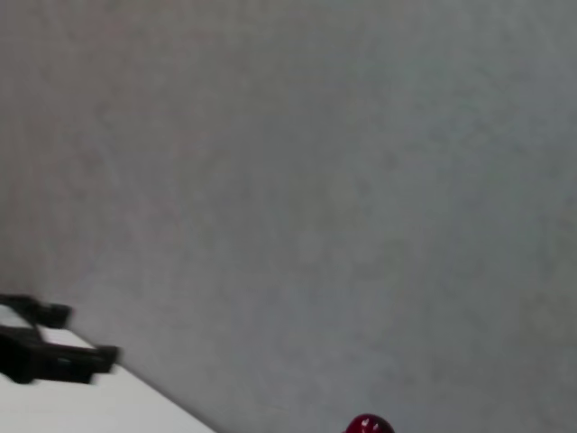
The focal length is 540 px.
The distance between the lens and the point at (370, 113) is 612 millimeters.
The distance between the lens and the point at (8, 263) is 966 millimeters.
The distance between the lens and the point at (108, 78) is 823 millimeters.
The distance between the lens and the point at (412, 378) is 595 millimeters.
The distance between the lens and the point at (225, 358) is 728 millimeters.
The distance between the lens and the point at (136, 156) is 799 millimeters.
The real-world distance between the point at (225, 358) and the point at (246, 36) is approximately 419 millimeters.
